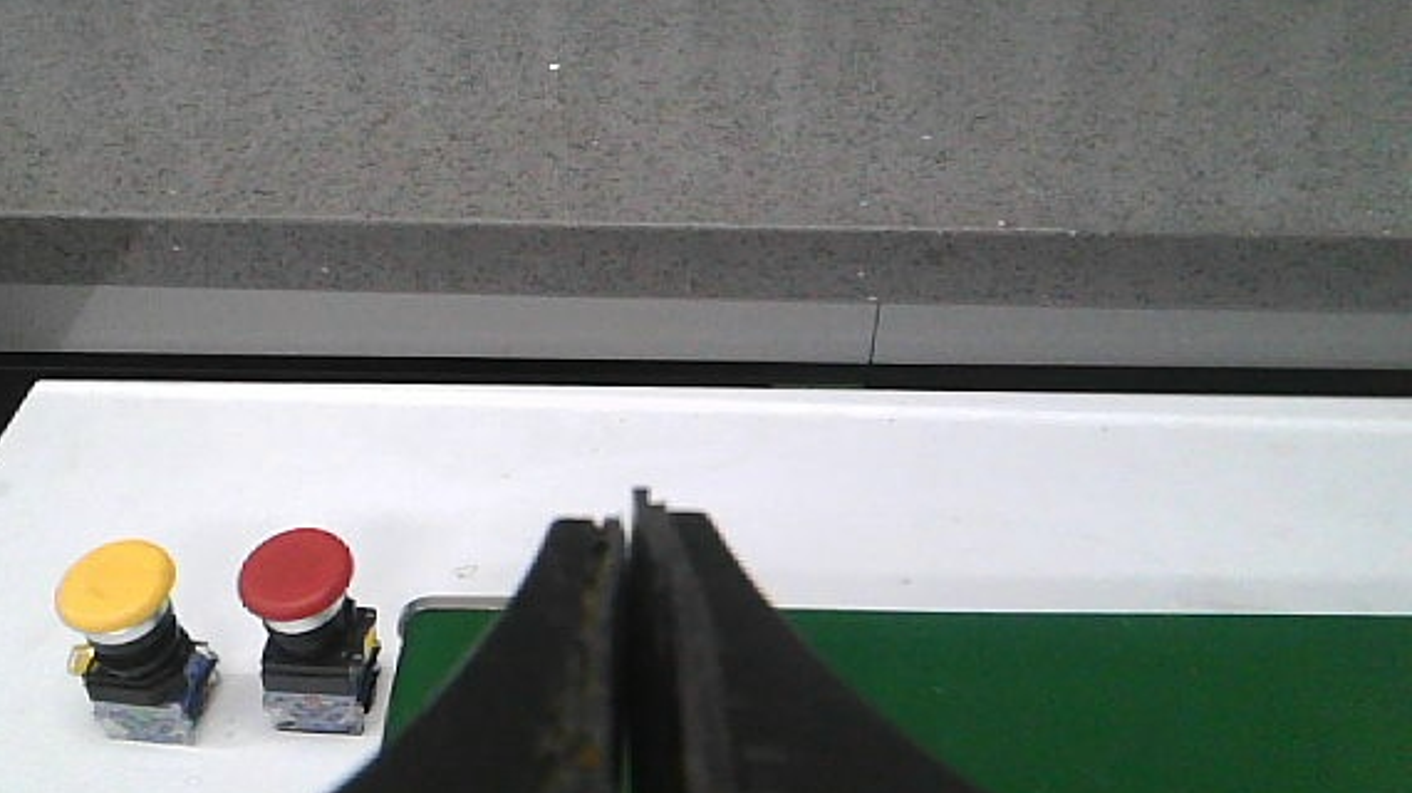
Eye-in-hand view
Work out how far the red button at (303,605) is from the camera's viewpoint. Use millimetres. 408
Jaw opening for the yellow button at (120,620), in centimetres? 3.7
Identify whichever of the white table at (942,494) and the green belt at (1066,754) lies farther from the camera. white table
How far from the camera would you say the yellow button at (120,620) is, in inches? 16.0
